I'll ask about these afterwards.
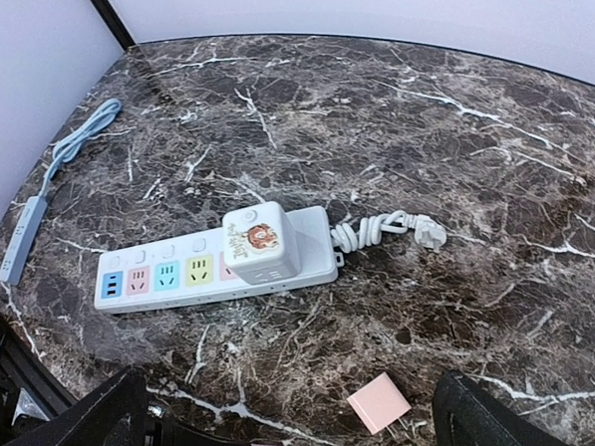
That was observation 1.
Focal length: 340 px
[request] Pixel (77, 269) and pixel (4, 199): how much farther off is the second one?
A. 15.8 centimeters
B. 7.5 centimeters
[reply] A. 15.8 centimeters
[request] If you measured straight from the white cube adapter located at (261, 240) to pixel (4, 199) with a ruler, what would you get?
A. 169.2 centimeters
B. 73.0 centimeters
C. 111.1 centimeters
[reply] B. 73.0 centimeters
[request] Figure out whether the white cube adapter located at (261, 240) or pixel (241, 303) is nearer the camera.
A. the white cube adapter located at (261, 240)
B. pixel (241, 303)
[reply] A. the white cube adapter located at (261, 240)
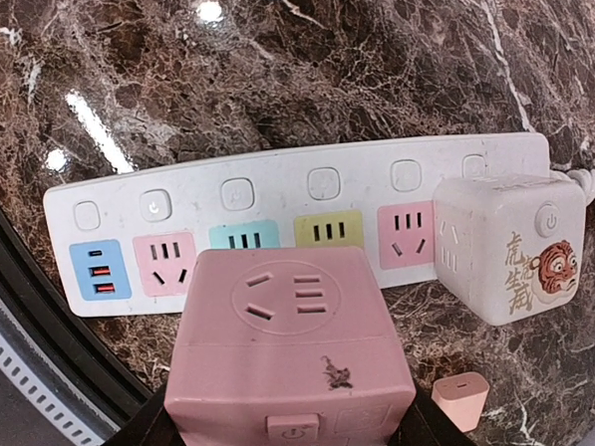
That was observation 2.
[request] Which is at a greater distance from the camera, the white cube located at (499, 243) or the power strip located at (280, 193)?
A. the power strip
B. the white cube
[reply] A. the power strip
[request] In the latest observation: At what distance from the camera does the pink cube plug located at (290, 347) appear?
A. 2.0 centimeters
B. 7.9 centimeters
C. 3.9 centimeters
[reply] B. 7.9 centimeters
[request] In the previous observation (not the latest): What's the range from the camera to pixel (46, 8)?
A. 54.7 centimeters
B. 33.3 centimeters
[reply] A. 54.7 centimeters
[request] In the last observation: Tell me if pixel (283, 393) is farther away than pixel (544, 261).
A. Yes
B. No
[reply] B. No
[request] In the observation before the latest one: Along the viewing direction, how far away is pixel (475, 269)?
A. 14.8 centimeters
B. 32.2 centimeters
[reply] B. 32.2 centimeters
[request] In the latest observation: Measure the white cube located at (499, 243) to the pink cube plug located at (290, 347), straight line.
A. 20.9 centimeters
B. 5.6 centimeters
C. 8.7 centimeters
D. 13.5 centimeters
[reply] C. 8.7 centimeters
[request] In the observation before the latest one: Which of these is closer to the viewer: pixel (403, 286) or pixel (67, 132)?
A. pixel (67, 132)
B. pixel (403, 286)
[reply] B. pixel (403, 286)
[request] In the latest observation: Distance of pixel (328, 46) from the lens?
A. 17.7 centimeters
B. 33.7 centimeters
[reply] A. 17.7 centimeters
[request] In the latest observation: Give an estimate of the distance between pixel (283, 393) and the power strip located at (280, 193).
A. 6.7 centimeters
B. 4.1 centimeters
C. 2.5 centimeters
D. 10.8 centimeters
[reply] D. 10.8 centimeters
